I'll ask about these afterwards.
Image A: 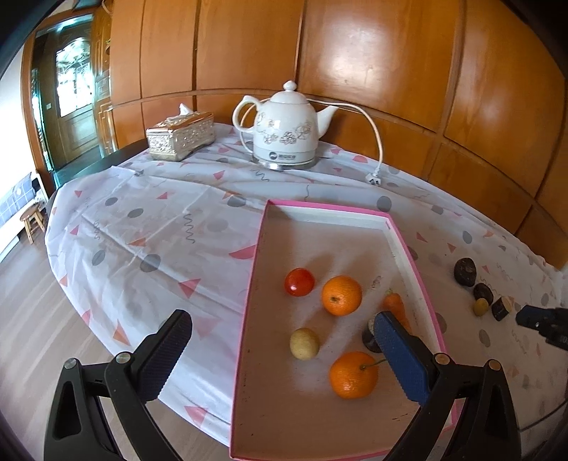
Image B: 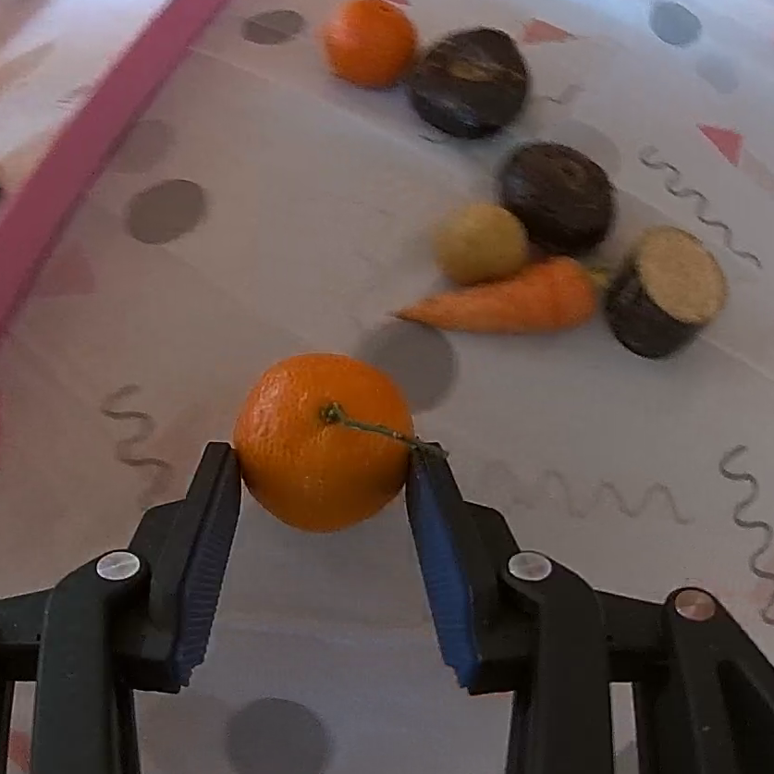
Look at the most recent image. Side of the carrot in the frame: right.
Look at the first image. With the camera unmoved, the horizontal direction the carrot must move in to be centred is left.
